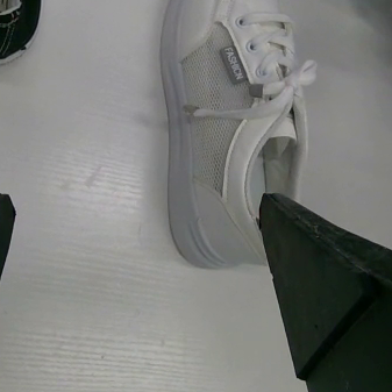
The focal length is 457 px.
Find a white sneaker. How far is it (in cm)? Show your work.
Pixel: (238, 99)
Opposite edges: (167, 109), (304, 102)
Apparent size = √((304 − 167)² + (109 − 102)²) = 137 px
Actual size ≈ 9.7 cm
Distance from the camera = focal length × actual size ÷ apparent size = 457 × 9.7 ÷ 137 = 32.4 cm
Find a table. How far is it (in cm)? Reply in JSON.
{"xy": [69, 251], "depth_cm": 29.6}
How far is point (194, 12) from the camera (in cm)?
31.9
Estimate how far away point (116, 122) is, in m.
0.320
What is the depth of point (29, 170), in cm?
28.9
